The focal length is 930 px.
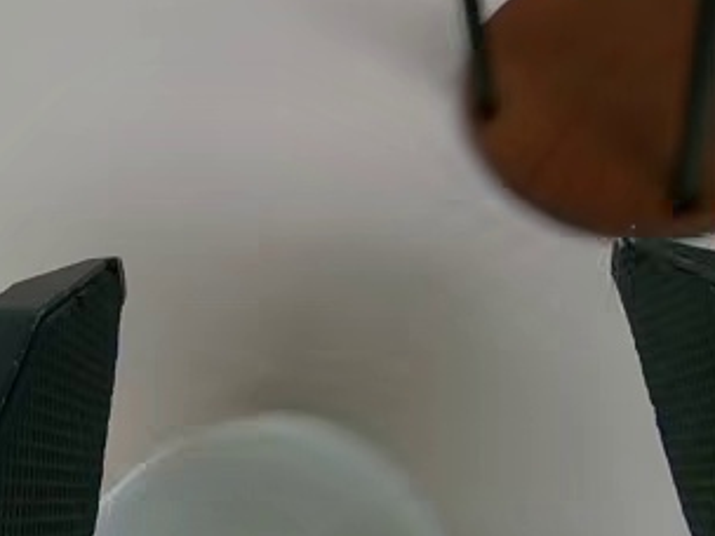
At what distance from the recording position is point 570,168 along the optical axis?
26.8 centimetres

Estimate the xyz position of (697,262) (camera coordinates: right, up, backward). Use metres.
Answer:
(0.033, 0.001, -0.094)

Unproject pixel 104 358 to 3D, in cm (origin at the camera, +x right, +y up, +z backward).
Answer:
(-2.6, -0.9, -9.6)

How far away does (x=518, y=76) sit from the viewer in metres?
0.284

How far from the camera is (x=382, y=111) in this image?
294 mm

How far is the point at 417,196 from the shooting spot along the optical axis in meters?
0.280

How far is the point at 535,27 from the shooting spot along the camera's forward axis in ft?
0.957

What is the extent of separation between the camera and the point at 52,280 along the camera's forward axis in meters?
0.092

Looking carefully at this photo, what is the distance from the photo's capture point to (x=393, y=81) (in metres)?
0.298

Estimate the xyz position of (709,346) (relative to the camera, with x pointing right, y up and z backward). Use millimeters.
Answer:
(31, -7, -88)

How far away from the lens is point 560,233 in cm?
26.8

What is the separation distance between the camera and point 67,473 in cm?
8.1
